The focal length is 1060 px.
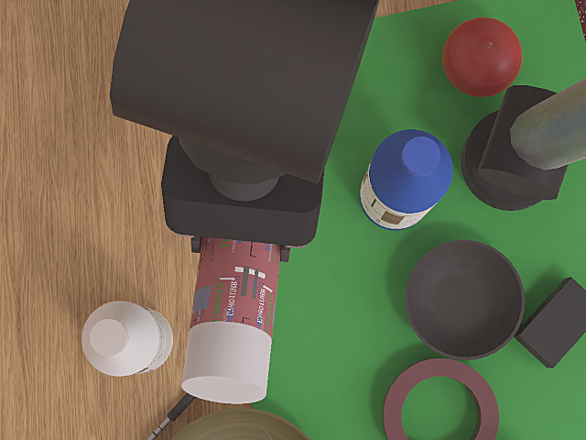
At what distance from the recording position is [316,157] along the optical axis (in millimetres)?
552

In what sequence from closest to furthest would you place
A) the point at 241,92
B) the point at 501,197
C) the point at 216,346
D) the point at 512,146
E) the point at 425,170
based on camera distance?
the point at 241,92, the point at 216,346, the point at 425,170, the point at 512,146, the point at 501,197

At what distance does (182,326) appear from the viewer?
104.1 centimetres

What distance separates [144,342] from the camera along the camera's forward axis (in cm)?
89.7

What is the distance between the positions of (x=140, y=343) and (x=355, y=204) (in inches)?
10.90

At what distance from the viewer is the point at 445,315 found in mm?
1037

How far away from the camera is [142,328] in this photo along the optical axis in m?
0.897

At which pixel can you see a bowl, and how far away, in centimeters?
(464, 300), 103.9 centimeters

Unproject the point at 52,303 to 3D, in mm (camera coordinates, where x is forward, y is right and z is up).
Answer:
(1044, -237, -83)

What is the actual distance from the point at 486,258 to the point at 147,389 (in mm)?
354

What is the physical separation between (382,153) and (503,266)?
20.9 centimetres

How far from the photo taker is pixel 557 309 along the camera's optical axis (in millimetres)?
1016

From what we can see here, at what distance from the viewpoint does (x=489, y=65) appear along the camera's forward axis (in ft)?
3.285

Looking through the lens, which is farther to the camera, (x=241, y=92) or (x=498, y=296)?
(x=498, y=296)

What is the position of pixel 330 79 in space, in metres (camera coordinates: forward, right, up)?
(0.531, 0.019, 0.070)

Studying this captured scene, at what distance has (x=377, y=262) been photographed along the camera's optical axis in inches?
41.23

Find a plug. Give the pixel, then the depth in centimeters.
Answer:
(172, 414), 102.1 centimeters

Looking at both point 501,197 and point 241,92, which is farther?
point 501,197

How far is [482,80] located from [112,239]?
1.292 ft
